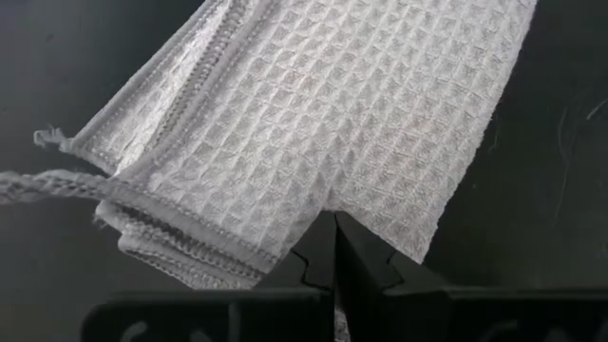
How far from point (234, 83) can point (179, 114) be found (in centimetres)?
2.4

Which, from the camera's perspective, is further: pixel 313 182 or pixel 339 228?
pixel 313 182

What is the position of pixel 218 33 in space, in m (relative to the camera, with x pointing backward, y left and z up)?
(-0.121, 0.035, 0.056)

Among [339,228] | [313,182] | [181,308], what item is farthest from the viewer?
[313,182]

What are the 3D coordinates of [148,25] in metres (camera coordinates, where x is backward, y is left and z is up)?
(-0.141, 0.073, 0.069)

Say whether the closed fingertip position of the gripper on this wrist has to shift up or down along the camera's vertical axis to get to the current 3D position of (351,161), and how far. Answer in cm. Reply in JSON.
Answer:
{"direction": "up", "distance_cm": 2.4}

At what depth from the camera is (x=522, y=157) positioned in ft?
0.390

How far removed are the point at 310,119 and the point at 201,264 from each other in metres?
0.065

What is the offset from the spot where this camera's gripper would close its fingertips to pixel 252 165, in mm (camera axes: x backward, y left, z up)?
(-3, 30, 22)

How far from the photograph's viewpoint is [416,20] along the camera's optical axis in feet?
0.417

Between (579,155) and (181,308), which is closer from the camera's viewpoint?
(181,308)

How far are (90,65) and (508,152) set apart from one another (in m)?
0.184

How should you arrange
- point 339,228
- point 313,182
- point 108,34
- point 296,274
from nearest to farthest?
point 296,274, point 339,228, point 313,182, point 108,34

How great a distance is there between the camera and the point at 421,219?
11.3 centimetres

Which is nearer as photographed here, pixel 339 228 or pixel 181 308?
pixel 181 308

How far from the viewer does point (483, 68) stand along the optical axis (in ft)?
0.403

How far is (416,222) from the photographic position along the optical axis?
112 millimetres

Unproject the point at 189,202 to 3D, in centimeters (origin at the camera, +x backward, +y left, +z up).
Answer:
(-10.7, 4.1, -1.0)

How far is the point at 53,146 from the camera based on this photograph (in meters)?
0.133

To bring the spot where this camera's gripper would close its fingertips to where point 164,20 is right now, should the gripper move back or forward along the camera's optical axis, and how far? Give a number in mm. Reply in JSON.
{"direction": "forward", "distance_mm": 31}

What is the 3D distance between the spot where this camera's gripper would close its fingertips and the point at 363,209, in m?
0.013

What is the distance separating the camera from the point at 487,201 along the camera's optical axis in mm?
117

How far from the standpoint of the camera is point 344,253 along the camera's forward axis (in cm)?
8.5

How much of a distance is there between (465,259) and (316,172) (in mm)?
65

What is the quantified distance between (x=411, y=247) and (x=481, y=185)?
0.123 ft

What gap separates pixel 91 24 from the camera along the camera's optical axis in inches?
5.65

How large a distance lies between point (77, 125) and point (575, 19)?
21.8 cm
